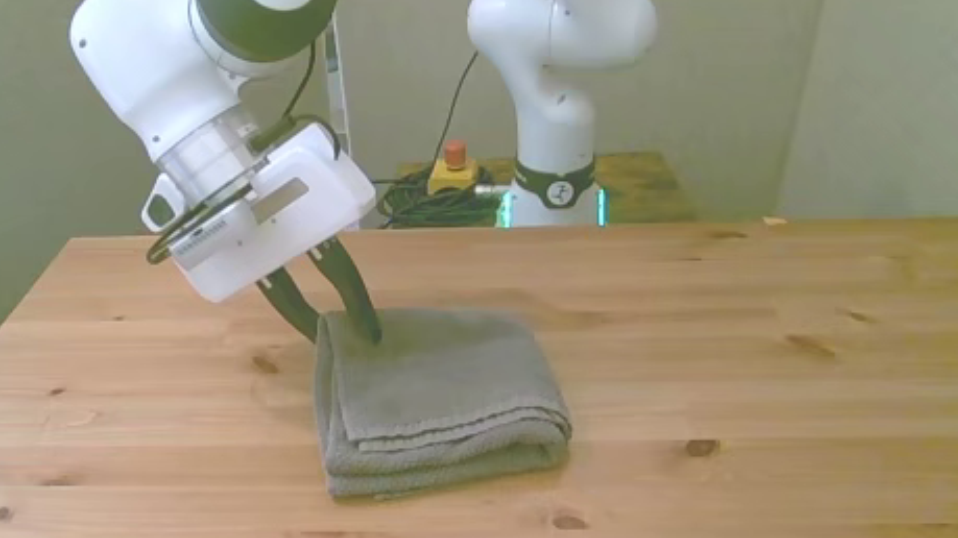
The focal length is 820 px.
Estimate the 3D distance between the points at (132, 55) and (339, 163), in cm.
17.1
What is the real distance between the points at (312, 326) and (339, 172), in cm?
16.1
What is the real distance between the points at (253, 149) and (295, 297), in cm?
14.2
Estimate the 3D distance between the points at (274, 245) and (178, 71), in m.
0.153
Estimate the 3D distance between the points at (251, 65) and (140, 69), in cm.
8.1
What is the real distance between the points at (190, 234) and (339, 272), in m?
0.137
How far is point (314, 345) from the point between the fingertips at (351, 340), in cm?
3.4
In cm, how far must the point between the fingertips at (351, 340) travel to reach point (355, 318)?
3.7
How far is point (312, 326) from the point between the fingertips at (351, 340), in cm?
3.8
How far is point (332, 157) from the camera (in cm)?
63.1
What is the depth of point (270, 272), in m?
0.709
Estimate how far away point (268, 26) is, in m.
0.569
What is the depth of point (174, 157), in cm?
63.2
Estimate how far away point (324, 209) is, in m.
0.638
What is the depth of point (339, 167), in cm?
63.1
